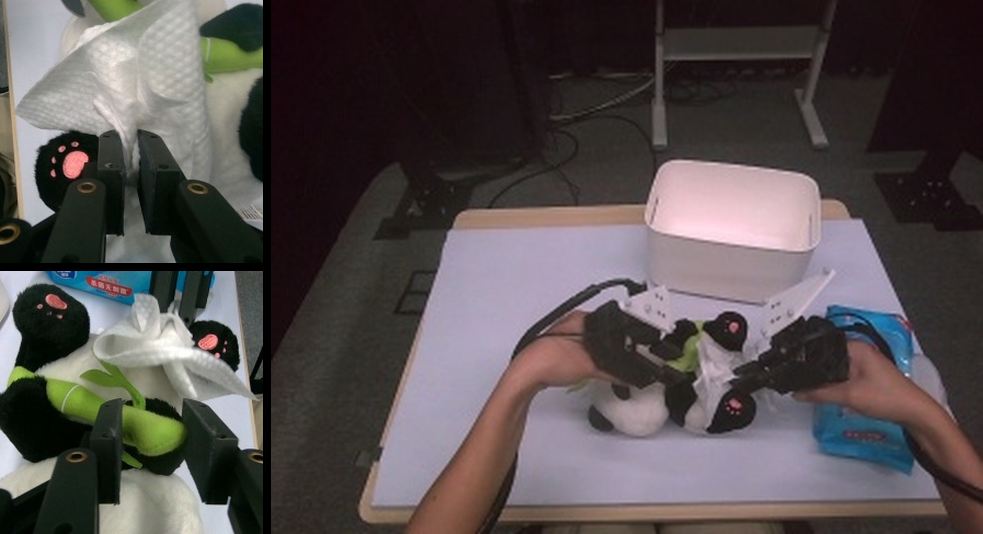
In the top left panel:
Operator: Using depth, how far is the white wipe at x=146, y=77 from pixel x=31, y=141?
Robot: 181 millimeters.
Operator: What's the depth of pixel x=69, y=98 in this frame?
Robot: 113 millimeters.
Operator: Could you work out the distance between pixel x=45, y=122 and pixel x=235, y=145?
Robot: 98 millimeters.
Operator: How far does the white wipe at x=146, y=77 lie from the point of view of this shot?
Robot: 96 millimeters.
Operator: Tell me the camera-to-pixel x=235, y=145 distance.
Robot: 127 millimeters.
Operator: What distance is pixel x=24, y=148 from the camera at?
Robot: 234 millimeters.
